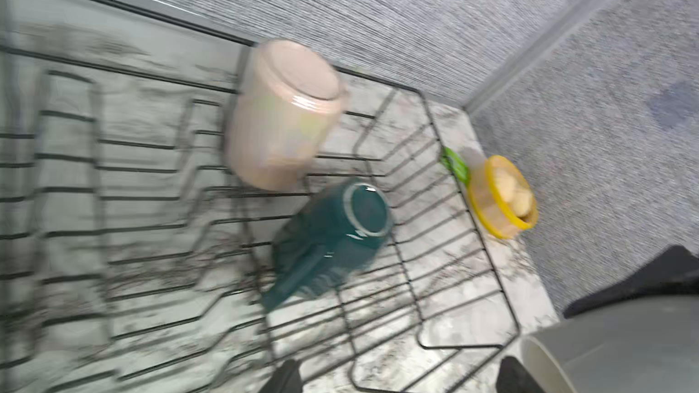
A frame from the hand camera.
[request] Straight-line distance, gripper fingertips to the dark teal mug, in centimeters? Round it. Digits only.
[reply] 15
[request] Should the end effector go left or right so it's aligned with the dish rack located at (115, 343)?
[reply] left
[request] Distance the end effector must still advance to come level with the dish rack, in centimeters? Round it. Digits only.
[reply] 9
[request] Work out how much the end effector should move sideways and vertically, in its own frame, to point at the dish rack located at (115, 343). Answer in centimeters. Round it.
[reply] 20 to the left, then 10 down
